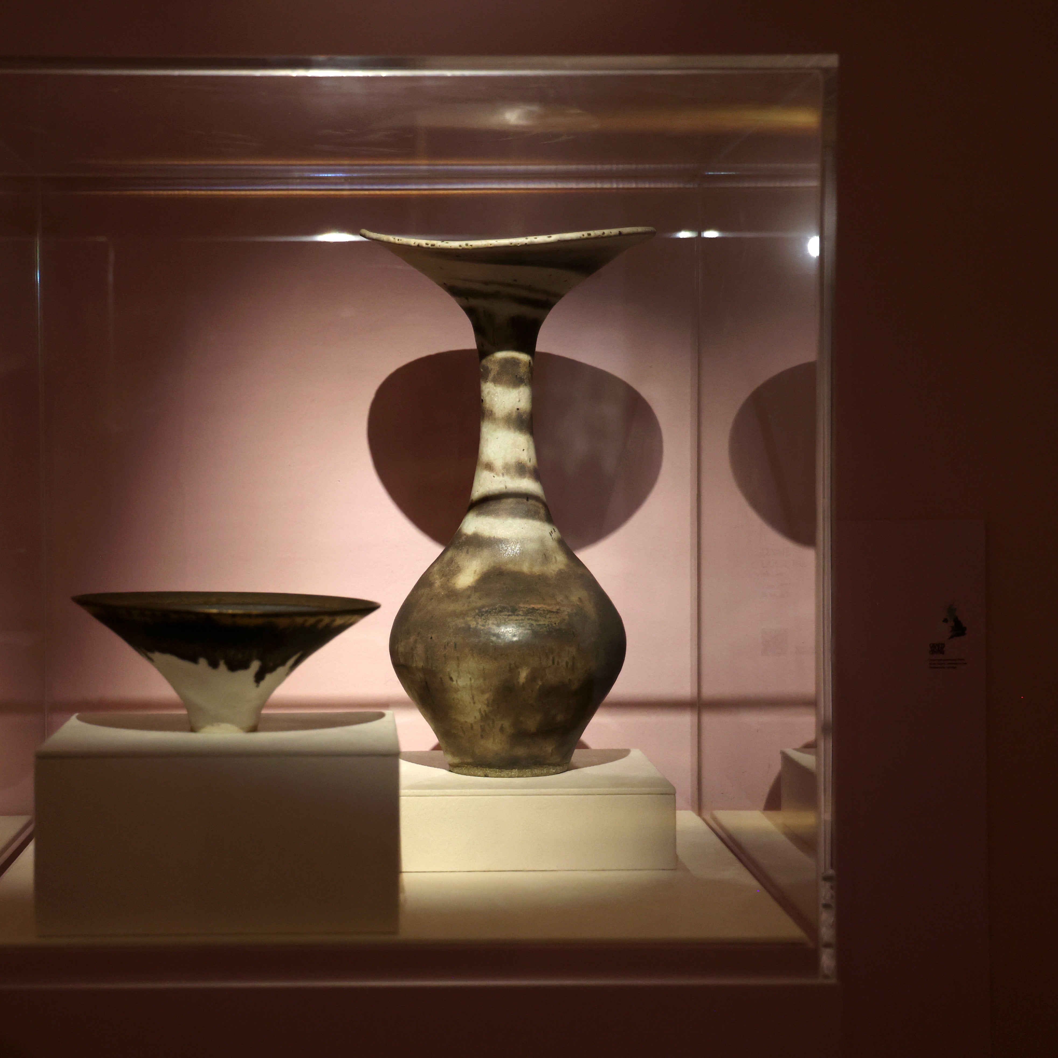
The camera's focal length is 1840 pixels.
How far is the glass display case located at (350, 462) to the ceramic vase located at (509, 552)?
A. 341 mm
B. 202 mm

B. 202 mm

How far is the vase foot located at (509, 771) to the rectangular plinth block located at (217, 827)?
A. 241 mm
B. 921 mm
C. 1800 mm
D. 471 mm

A. 241 mm

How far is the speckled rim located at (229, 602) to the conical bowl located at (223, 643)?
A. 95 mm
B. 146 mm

B. 146 mm

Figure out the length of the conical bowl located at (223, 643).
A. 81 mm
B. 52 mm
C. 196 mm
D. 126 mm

C. 196 mm

